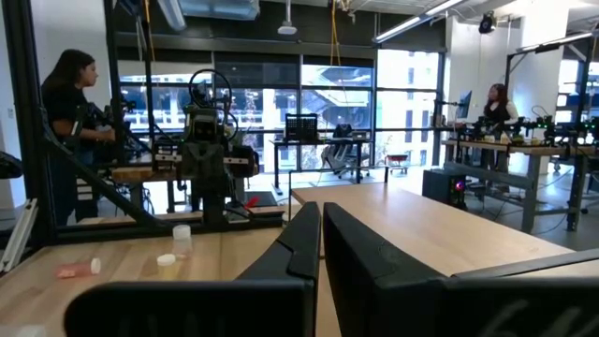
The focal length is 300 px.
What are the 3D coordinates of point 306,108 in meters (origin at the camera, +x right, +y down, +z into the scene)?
(0.135, -0.906, 4.806)

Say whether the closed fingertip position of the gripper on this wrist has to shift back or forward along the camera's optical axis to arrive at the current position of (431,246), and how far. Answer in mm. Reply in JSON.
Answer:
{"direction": "forward", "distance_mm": 194}

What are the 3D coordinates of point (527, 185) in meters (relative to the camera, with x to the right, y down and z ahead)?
(2.095, 0.185, 2.744)

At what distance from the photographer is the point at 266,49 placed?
450.5 centimetres

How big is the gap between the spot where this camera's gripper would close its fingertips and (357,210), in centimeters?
33.2

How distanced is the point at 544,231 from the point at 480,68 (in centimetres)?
302.4

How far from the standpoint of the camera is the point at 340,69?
482.2 centimetres

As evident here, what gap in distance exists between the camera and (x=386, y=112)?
5.06 m

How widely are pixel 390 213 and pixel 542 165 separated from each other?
3418mm

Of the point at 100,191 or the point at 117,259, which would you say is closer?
the point at 117,259

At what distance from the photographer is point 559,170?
301.3cm

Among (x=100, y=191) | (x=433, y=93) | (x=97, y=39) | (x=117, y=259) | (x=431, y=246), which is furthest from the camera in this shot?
(x=433, y=93)

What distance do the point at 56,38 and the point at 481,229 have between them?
426.9 cm

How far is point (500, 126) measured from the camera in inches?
126.71

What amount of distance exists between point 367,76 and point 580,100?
2.70 meters

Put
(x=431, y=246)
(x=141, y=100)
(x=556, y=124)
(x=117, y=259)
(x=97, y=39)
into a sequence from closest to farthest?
(x=431, y=246) → (x=117, y=259) → (x=556, y=124) → (x=97, y=39) → (x=141, y=100)

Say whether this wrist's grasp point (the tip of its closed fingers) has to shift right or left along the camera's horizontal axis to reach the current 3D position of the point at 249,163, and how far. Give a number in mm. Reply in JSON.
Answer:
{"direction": "left", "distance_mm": 104}

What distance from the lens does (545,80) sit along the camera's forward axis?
3.46 metres

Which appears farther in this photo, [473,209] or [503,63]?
[503,63]

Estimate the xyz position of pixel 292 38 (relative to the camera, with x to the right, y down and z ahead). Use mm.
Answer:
(-82, -1900, 4551)

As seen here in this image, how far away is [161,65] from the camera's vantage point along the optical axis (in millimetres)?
4135

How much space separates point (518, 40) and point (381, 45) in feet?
7.09

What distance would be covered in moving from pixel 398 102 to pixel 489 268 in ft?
16.94

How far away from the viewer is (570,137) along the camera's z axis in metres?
2.81

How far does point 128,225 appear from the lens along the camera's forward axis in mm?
729

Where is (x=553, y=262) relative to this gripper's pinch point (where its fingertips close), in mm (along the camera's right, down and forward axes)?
(213, 66, 153)

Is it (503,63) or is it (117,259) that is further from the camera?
(503,63)
